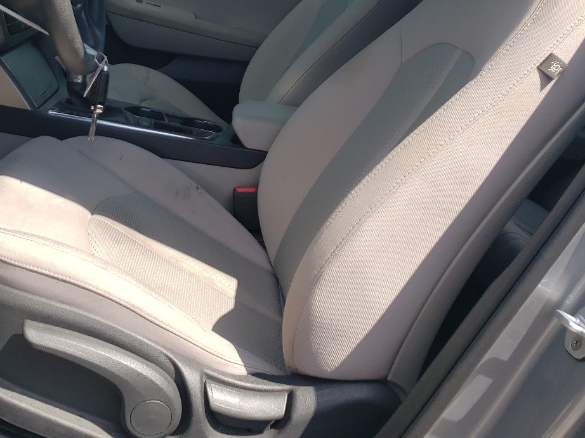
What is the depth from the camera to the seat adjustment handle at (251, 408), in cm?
100.1
